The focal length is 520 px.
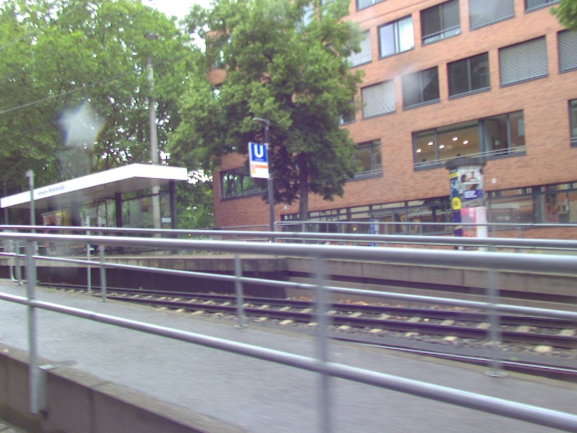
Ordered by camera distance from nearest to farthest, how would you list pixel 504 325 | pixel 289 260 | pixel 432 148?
pixel 504 325, pixel 289 260, pixel 432 148

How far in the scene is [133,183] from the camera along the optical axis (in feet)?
65.1

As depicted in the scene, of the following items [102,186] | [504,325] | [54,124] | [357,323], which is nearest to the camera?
[504,325]

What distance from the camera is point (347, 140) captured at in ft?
87.7

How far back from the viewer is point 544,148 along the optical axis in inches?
1012

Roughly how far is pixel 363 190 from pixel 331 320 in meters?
22.8

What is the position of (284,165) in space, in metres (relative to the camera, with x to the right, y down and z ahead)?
(-0.17, -2.27, 24.31)

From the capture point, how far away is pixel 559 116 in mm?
25297

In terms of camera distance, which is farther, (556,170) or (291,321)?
(556,170)

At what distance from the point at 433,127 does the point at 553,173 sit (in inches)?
270

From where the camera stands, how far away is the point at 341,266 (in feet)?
41.2

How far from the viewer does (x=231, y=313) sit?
10574 mm

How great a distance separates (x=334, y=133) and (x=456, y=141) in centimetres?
1491

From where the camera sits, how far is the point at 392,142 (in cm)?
3082

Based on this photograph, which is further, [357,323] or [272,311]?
[272,311]

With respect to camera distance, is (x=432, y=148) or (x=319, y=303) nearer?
(x=319, y=303)

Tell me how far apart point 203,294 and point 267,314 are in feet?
13.7

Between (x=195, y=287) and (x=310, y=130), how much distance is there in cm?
869

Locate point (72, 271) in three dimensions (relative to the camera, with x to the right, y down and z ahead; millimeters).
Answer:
(-8757, 2185, 21088)

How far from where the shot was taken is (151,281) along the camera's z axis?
17798mm

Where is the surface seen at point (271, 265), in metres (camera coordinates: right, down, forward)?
(-0.45, 1.22, 13.37)

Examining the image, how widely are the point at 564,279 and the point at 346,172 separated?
54.6 feet

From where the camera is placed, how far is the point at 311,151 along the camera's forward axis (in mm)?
22140
